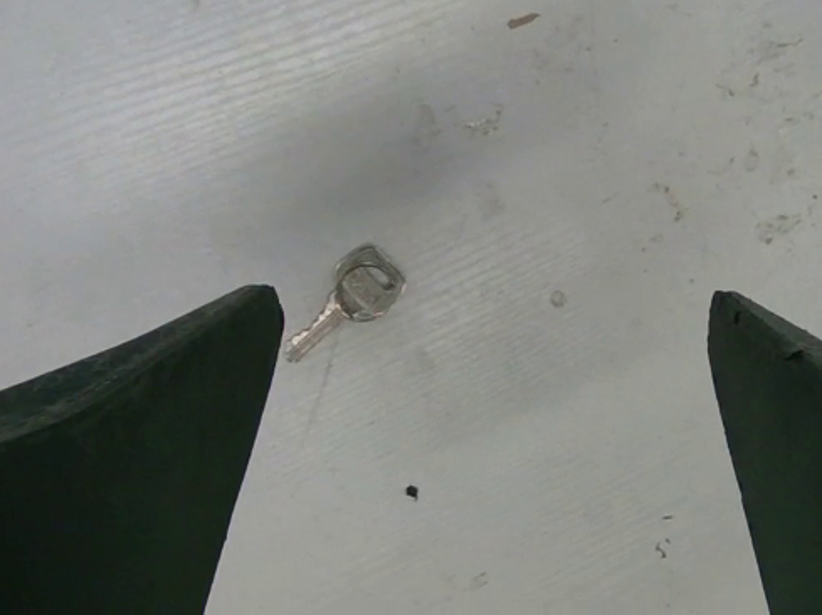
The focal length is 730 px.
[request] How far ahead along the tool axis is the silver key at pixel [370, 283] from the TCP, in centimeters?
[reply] The silver key at pixel [370, 283] is 7.4 cm ahead.
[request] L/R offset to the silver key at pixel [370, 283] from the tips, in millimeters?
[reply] About 51 mm to the left, I think.
